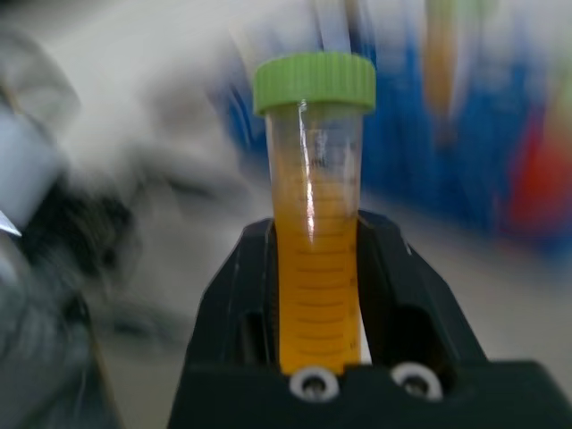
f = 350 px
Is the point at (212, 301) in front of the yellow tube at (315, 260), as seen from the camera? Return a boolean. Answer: true
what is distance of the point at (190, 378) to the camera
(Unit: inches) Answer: 2.2 inches
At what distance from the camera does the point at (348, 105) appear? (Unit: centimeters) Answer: 8.8 centimeters
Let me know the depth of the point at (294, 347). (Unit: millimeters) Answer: 99 millimeters
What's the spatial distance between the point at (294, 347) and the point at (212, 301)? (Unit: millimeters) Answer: 42 millimeters
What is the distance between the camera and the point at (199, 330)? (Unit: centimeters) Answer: 6.5 centimeters
